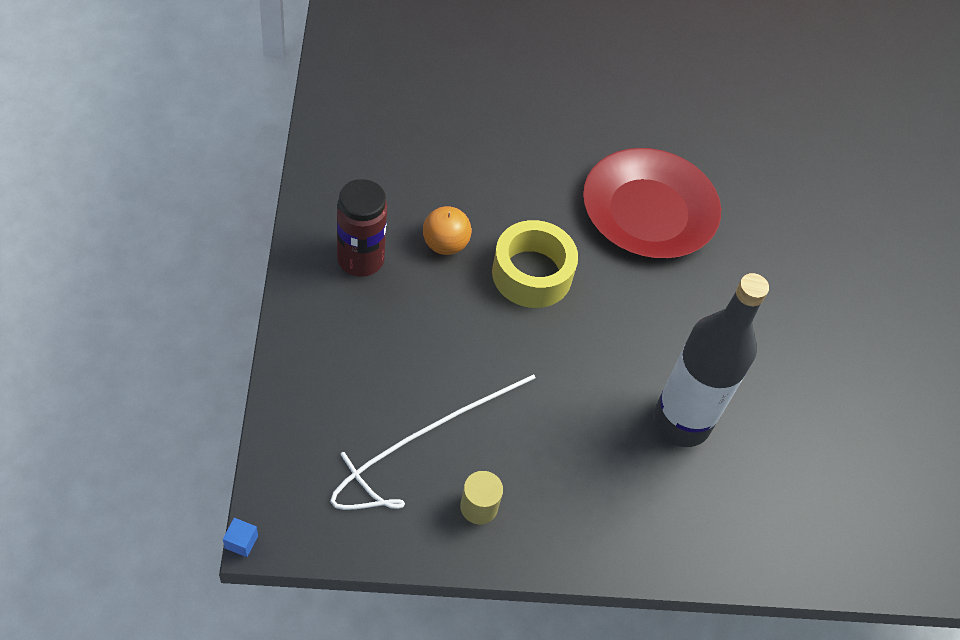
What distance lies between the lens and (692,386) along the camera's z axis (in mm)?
1312

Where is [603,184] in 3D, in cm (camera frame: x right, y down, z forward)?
(17.5, -19.2, 162.1)

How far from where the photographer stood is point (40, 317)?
215.0cm

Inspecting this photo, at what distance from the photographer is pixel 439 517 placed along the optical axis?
1338mm

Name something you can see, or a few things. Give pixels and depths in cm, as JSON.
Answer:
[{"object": "block", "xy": [240, 537], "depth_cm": 127.2}]

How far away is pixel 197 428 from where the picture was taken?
6.759 ft

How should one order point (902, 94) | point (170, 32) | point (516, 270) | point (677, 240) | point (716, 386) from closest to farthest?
1. point (716, 386)
2. point (516, 270)
3. point (677, 240)
4. point (902, 94)
5. point (170, 32)

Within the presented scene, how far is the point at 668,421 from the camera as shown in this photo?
1.395 m

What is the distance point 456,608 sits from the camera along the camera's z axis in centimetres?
193.1

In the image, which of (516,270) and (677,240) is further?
(677,240)

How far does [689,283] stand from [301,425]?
55.8 cm

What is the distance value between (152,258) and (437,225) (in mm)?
950

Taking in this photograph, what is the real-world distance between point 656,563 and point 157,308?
4.005 feet

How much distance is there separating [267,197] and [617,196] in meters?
0.970

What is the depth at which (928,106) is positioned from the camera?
179.0 centimetres

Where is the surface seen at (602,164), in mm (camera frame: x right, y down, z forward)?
(174, -221, 1629)

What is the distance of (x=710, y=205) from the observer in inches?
63.50

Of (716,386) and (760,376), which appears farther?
(760,376)
